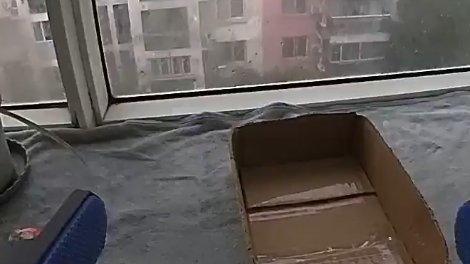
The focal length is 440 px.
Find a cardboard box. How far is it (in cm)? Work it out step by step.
Location: (344, 240)
Endpoints: (245, 236), (419, 192)
Apparent size = √((419 - 245)² + (236 - 192)²) = 179 px
Real size ≈ 18.7 cm
Depth = focal length × real size / apparent size = 440 × 18.7 / 179 = 46.0 cm
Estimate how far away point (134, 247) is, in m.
0.43
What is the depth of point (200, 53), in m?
0.65
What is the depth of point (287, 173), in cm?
53.6
